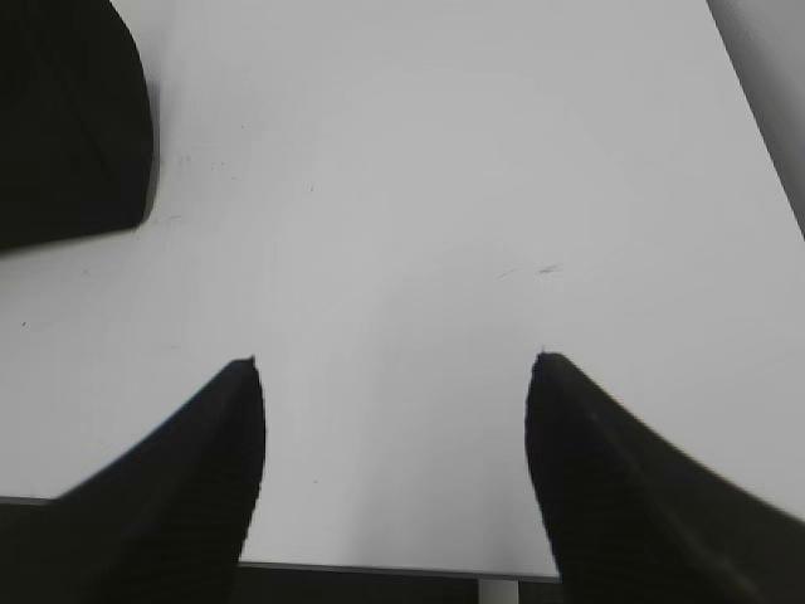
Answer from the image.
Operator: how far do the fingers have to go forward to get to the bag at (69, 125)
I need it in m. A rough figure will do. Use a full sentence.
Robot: The remaining forward travel before the fingers are even with the bag at (69, 125) is 0.25 m.
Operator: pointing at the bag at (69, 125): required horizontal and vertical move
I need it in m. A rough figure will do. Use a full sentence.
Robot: Relative to where the gripper currently aims, the bag at (69, 125) lies 0.18 m left and 0.01 m up.
